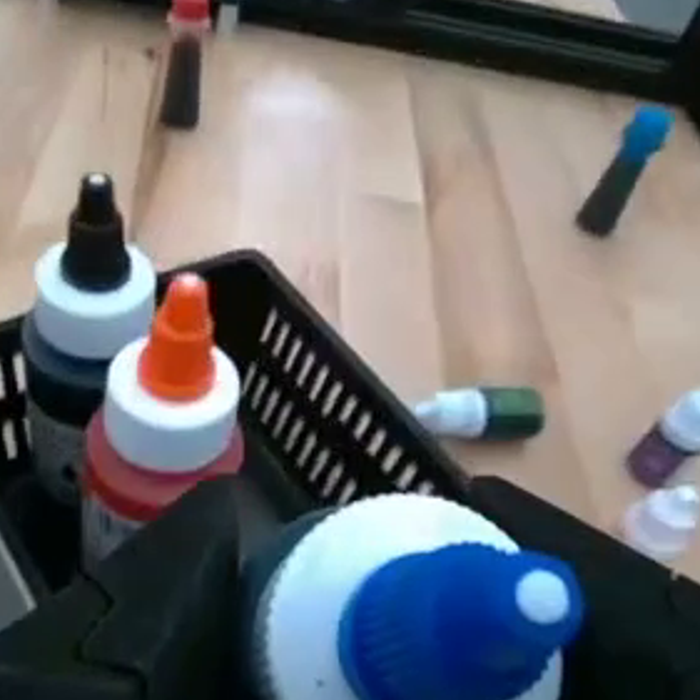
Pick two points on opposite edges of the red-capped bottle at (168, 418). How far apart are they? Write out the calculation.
Actual size ≈ 3.0 cm
Opposite edges: (95, 418), (235, 418)
Size in the image = 235 - 95 = 140 px
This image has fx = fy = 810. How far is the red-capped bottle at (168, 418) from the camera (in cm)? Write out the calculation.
Depth = focal length * actual size / size in the image = 810 * 3.0 / 140 = 17.4 cm
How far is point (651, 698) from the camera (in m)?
0.062
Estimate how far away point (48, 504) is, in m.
0.236
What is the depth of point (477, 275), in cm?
36.9
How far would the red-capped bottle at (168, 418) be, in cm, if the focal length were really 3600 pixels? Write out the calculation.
Depth = focal length * actual size / size in the image = 3600 * 3.0 / 140 = 77.1 cm
